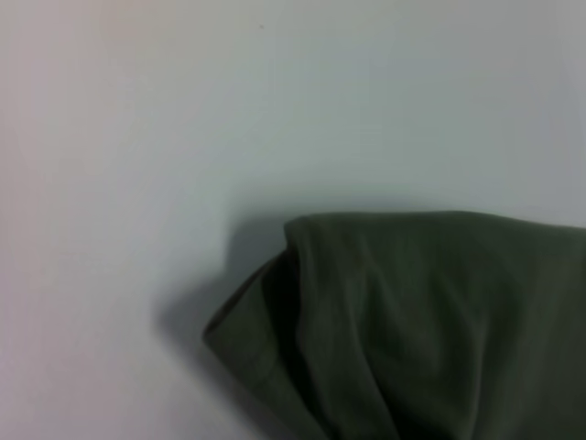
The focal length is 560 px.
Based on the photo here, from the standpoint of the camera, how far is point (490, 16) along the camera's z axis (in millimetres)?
331

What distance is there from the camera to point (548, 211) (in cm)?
33.5

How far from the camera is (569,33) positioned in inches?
15.51

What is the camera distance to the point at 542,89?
0.355 metres

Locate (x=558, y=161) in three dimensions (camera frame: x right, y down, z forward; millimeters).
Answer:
(167, -38, 346)

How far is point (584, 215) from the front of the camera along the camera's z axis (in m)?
0.359

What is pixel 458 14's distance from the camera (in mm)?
311

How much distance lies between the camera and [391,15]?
10.89 inches

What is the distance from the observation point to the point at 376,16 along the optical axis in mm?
270

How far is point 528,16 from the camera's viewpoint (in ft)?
1.183
